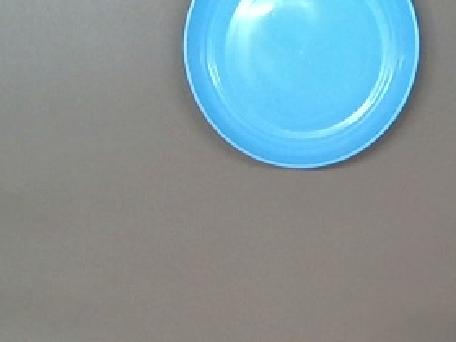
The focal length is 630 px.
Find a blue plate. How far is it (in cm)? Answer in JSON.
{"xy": [302, 33], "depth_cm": 54.6}
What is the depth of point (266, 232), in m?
0.606
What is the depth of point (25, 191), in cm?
61.8
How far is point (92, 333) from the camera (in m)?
0.654
